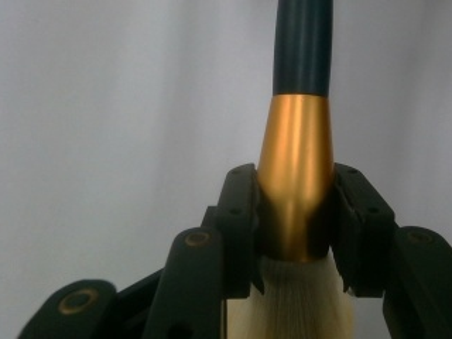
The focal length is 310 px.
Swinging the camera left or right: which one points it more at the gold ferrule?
Right
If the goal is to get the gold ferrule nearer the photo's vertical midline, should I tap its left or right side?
Right
